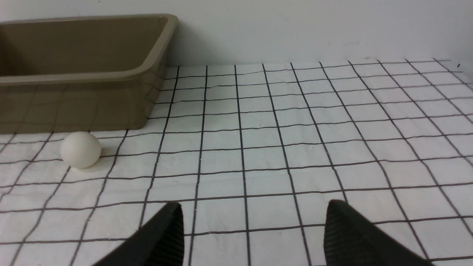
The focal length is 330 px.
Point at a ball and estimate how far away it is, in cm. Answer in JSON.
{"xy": [80, 149], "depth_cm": 34.9}
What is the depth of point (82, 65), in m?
0.55
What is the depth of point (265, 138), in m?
0.40
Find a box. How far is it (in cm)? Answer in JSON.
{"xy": [147, 66], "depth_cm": 36.5}
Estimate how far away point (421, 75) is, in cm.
51.7
